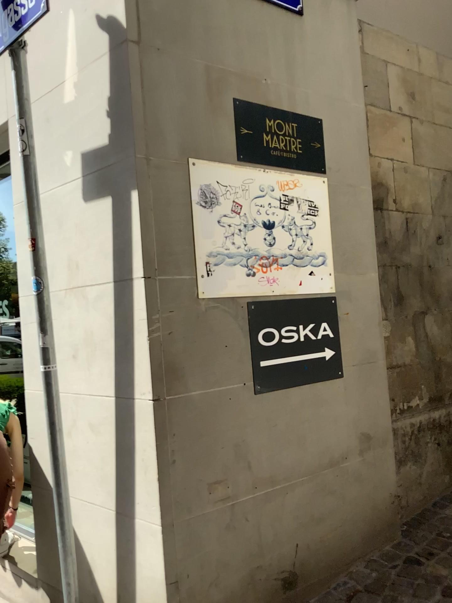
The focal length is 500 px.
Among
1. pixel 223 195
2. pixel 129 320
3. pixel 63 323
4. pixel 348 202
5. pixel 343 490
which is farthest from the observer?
pixel 348 202

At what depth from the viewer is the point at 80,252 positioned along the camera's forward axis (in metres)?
2.15

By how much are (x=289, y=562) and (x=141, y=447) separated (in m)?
0.89

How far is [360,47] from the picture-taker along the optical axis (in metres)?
2.89

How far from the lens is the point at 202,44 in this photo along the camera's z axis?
2.11 m

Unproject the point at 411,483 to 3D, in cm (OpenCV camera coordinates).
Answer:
(105, 104, 285)

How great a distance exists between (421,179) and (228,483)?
7.35 feet

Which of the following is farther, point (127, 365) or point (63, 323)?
point (63, 323)

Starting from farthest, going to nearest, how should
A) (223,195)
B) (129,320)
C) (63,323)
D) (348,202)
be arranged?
1. (348,202)
2. (63,323)
3. (223,195)
4. (129,320)

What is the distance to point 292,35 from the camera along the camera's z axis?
7.96 ft

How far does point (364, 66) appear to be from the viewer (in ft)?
9.58

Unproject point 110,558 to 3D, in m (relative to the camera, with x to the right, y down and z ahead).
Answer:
(-0.48, 1.07, 2.06)

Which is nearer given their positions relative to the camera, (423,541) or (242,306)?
(242,306)

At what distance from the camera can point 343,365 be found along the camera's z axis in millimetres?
2479

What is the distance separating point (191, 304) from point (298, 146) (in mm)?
988

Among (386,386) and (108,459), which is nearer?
(108,459)

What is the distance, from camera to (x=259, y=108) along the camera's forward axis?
227cm

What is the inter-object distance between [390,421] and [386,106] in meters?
1.84

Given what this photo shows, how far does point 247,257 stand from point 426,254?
1.48 metres

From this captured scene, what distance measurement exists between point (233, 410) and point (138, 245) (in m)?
0.77

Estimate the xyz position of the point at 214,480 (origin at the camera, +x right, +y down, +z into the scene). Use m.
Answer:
(-0.05, 0.72, 1.99)

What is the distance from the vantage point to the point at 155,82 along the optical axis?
1.96 m

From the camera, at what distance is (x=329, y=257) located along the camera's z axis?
2467 mm
